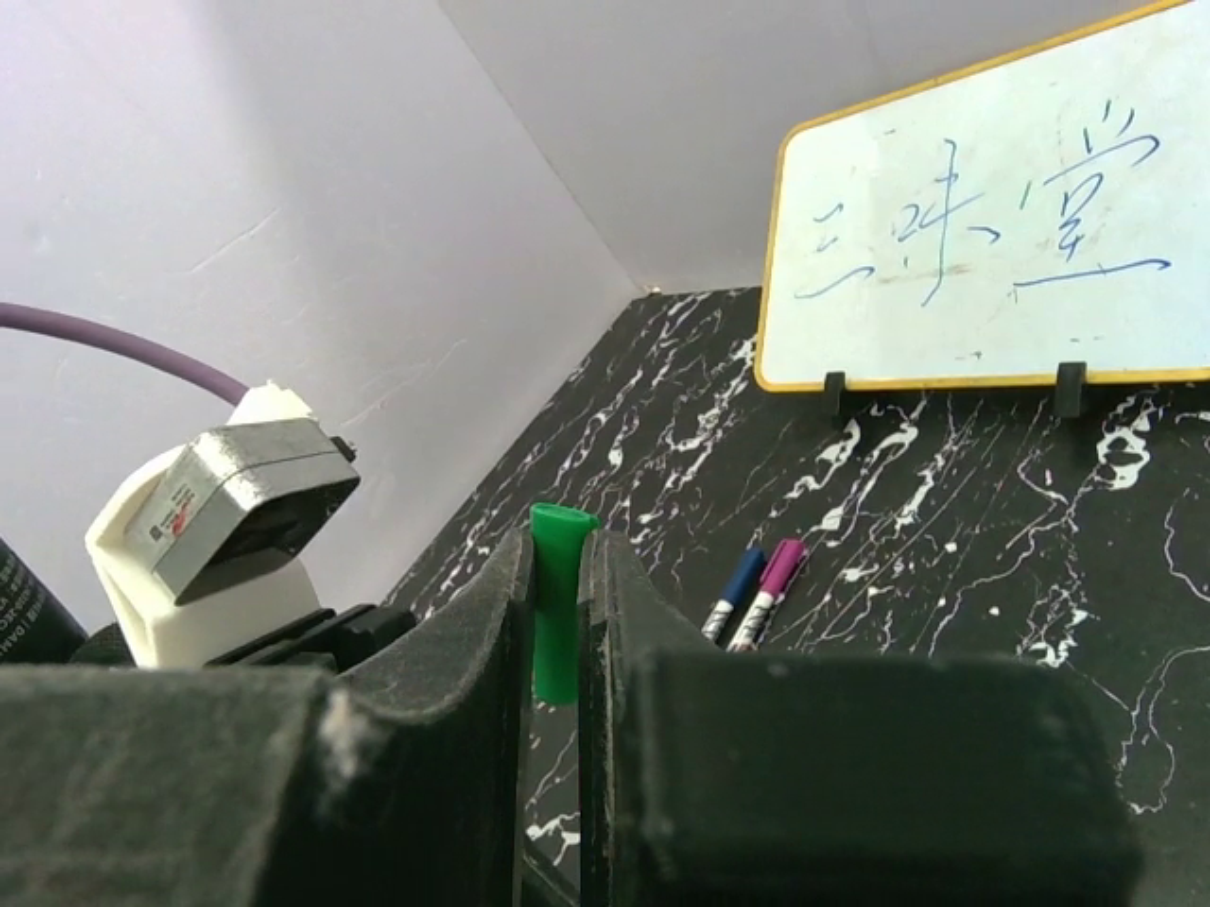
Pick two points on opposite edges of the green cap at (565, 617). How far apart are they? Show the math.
True span: about 4.0 cm
Edges: (565, 507), (565, 703)
Span in the image = 703 - 507 = 196 px
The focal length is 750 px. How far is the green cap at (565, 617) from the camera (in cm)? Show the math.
Depth = focal length * true span / span in the image = 750 * 4.0 / 196 = 15.3 cm
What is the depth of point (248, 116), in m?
0.652
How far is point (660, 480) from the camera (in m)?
0.609
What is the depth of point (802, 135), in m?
0.569
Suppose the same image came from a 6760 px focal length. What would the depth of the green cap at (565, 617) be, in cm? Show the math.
Depth = focal length * true span / span in the image = 6760 * 4.0 / 196 = 138.0 cm
